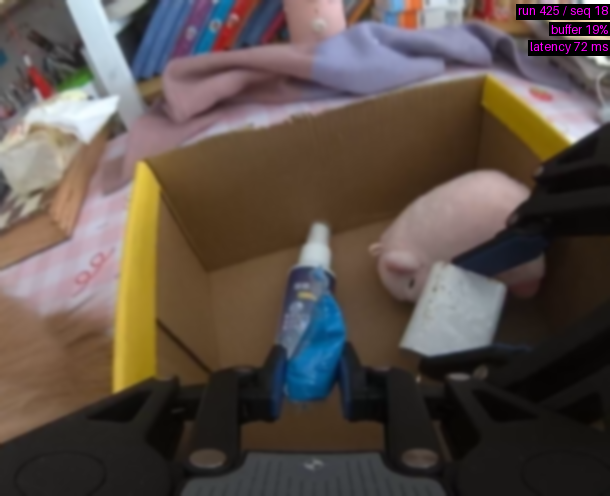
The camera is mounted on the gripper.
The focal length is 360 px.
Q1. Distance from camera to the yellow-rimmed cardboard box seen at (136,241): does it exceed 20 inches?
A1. no

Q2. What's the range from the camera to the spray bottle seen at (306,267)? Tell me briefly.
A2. 9.2 inches.

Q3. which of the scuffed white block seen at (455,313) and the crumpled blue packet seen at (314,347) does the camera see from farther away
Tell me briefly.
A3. Farther: the scuffed white block

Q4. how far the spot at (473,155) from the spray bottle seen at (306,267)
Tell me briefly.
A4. Approximately 6.1 inches.

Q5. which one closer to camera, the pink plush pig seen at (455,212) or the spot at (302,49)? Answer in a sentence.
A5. The nearer one is the pink plush pig seen at (455,212).

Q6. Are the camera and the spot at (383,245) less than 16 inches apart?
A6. yes

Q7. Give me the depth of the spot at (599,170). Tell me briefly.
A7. Maybe 4.1 inches.

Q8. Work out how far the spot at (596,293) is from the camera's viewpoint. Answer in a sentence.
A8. That's 5.9 inches.

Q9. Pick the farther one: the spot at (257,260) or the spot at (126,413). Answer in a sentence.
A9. The farther one is the spot at (257,260).

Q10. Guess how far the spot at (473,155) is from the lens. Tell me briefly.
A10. Estimated at 9.9 inches.

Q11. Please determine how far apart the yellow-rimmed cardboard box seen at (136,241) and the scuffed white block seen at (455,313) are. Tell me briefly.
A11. Approximately 6.2 inches.

